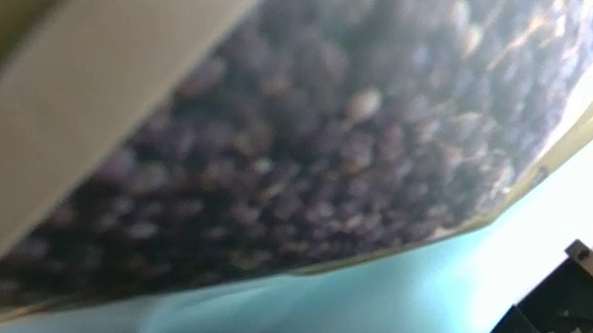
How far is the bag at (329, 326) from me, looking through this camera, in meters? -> 0.064 m
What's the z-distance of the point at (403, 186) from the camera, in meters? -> 0.060 m
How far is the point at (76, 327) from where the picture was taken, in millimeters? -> 64 mm
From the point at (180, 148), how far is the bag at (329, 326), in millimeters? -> 24 mm
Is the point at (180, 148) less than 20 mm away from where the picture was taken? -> Nope
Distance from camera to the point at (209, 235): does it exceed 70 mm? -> Nope
